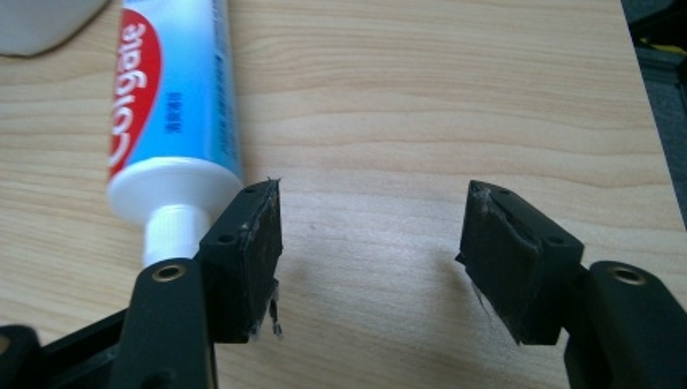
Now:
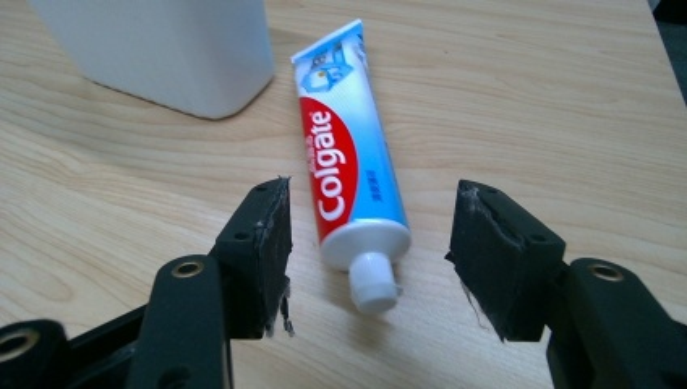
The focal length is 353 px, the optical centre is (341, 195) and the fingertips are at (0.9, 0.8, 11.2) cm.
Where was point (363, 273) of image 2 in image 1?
[165, 232]
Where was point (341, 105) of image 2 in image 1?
[161, 13]
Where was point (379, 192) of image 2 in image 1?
[180, 120]
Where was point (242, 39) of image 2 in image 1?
out of view
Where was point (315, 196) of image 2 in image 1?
[109, 137]
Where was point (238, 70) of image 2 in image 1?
out of view
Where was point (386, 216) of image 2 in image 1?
[187, 153]
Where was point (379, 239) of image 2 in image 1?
[182, 185]
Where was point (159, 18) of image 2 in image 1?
out of view
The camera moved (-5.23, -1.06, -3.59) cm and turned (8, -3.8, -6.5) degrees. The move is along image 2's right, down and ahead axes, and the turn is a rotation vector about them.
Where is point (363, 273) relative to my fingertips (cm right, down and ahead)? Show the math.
In image 1: (165, 232)
Lens distortion: small
Without the rotation = (165, 232) rotated by (-8, 3.8, 6.5) degrees = (184, 262)
Parallax in x = 184 − 363 = -179 px
Pixels from centre = 184 − 341 = -157 px
Depth = (focal length × move right − pixels from centre × move ahead) / parallax = (353 × (-5.23) − (-157) × (-3.59)) / (-179) = (-1846.19 − 563.63) / (-179) = -2409.82 / (-179) = 13.5 cm
Right of the camera = (x − centre x) × depth / focal length = (363 − 341) × 13.5 / 353 = 0.8 cm
Down from the camera = (y − centre y) × depth / focal length = (273 − 195) × 13.5 / 353 = 3.0 cm
Offset = (right, down, depth) − fingertips = (0.8, 3.0, 13.5) − (0.9, 0.8, 11.2) = (-0.1, 2.2, 2.3) cm
Would the fingertips close on that exact spot? no
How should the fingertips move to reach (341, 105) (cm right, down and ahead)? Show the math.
In image 1: (161, 13)
Lens distortion: small
Without the rotation = (161, 13) rotated by (-8, 3.8, 6.5) degrees = (216, 60)
Parallax in x = 216 − 341 = -125 px
Pixels from centre = 216 − 341 = -125 px
Depth = (focal length × move right − pixels from centre × move ahead) / parallax = (353 × (-5.23) − (-125) × (-3.59)) / (-125) = (-1846.19 − 448.75) / (-125) = -2294.94 / (-125) = 18.4 cm
Right of the camera = (x − centre x) × depth / focal length = (341 − 341) × 18.4 / 353 = 0.0 cm
Down from the camera = (y − centre y) × depth / focal length = (105 − 195) × 18.4 / 353 = -4.7 cm
Offset = (right, down, depth) − fingertips = (0.0, -4.7, 18.4) − (0.9, 0.8, 11.2) = (-0.9, -5.5, 7.2) cm
Would the fingertips close on that exact spot? no
